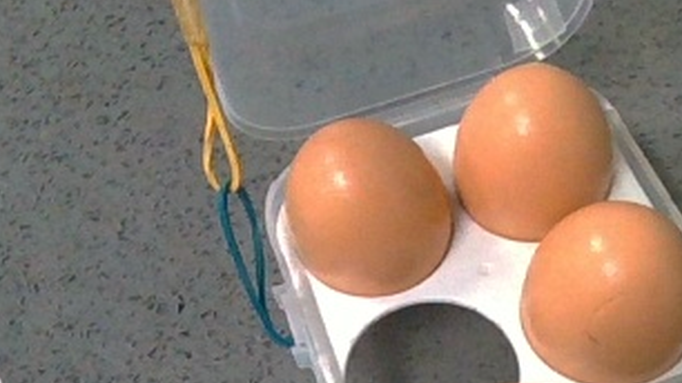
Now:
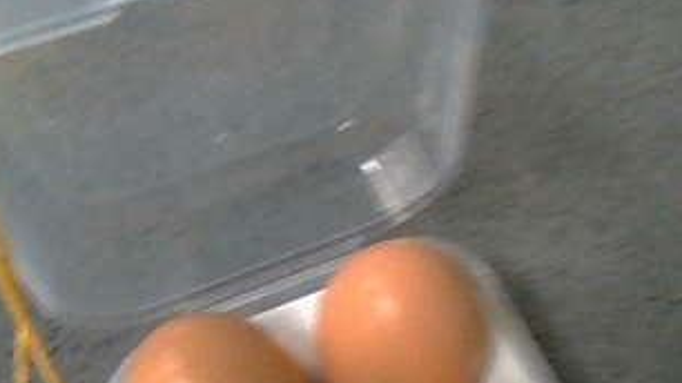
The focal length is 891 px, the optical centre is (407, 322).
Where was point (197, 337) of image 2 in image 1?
[355, 136]
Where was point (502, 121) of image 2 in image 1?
[626, 3]
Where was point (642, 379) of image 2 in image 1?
out of view
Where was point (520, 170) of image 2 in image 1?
[642, 46]
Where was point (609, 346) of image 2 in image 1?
out of view
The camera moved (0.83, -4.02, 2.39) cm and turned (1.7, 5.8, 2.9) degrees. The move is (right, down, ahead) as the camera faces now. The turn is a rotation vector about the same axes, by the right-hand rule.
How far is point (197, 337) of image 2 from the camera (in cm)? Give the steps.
Match in image 1: (355, 136)
Lens distortion: small
Without the rotation = (355, 136) rotated by (-1.7, -5.8, -2.9) degrees = (255, 167)
Parallax in y = 167 - 337 = -170 px
Pixels from centre = 167 - 322 = -155 px
Depth = (focal length * move down - pixels from centre * move ahead) / parallax = (891 * (-4.02) - (-155) * 2.39) / (-170) = (-3581.82 - (-370.45)) / (-170) = -3211.37 / (-170) = 18.9 cm
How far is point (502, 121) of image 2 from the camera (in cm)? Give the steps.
Match in image 1: (626, 3)
Lens distortion: small
Without the rotation = (626, 3) rotated by (-1.7, -5.8, -2.9) degrees = (516, 30)
Parallax in y = 30 - 121 = -91 px
Pixels from centre = 30 - 322 = -292 px
Depth = (focal length * move down - pixels from centre * move ahead) / parallax = (891 * (-4.02) - (-292) * 2.39) / (-91) = (-3581.82 - (-697.88)) / (-91) = -2883.94 / (-91) = 31.7 cm
